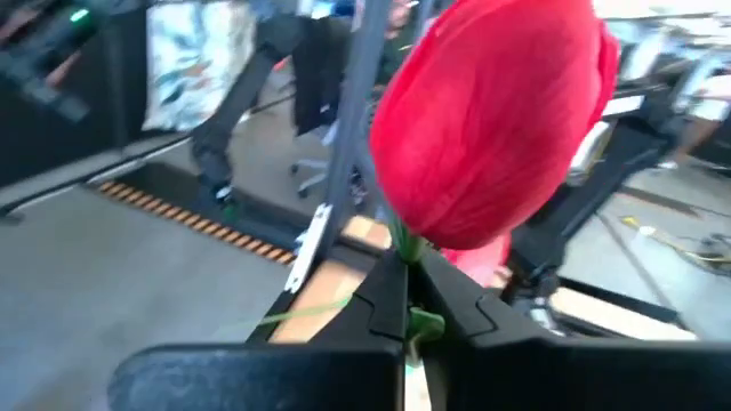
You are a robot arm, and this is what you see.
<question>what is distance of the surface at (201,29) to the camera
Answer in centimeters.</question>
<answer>272 centimeters</answer>
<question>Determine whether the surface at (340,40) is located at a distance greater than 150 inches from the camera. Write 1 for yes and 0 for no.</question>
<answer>0</answer>
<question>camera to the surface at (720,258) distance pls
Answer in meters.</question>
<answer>3.22 meters</answer>
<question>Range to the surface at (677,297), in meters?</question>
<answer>2.55 meters</answer>
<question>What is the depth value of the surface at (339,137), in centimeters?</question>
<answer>60 centimeters</answer>
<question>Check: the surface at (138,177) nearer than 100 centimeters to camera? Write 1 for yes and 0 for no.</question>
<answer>0</answer>
